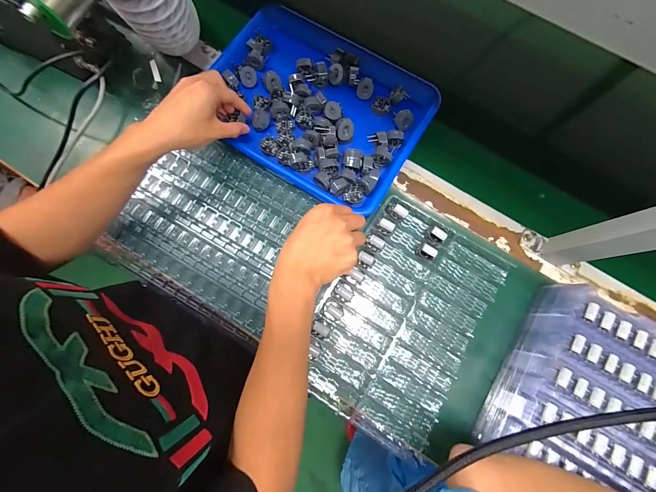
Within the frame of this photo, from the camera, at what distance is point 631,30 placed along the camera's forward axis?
19.7 cm

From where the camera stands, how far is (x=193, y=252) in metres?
0.413

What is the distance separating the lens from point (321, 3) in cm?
101.3

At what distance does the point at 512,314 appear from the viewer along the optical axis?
41.4 centimetres

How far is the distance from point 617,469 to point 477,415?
13.6 centimetres

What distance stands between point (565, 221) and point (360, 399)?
393 millimetres

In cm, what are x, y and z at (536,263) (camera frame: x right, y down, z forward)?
(30.2, 2.5, 42.4)

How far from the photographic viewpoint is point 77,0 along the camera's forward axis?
1.182 feet

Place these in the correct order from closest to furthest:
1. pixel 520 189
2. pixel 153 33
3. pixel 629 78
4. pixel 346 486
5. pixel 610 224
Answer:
pixel 610 224 → pixel 153 33 → pixel 520 189 → pixel 629 78 → pixel 346 486

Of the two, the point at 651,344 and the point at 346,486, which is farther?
the point at 346,486

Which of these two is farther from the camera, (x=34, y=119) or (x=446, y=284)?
(x=34, y=119)

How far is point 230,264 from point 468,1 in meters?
0.631

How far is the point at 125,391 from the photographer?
234 millimetres

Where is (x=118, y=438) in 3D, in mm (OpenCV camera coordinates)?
(-143, 132, 200)

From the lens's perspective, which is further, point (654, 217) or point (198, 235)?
point (198, 235)

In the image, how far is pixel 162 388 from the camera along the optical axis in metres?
0.267

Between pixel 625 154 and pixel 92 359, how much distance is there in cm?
80.6

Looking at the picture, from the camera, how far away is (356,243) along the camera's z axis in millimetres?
345

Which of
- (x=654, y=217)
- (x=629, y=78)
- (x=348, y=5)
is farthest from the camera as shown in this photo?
(x=348, y=5)

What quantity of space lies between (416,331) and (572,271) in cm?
24.5

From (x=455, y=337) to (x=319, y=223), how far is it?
0.804 ft

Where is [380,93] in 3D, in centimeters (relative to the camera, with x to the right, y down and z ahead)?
(8.3, -24.2, 46.3)

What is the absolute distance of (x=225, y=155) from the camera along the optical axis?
44.1 centimetres
